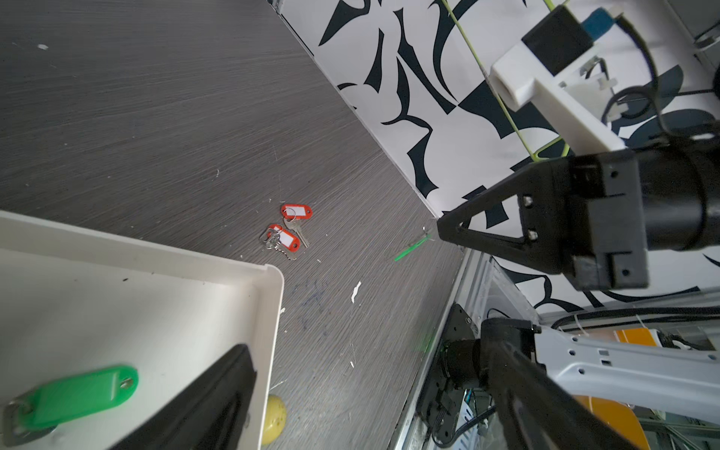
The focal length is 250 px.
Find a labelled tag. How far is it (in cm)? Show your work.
Location: (293, 211)
Edges: (281, 212), (312, 212)
Span in the image = 312 - 281 = 31 px
True span ≈ 4.8 cm
Distance from the camera = focal length · true span / span in the image = 250 · 4.8 / 31 = 38.7 cm
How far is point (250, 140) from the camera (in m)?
0.39
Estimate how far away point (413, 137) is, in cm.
61.5
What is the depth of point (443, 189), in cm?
63.8
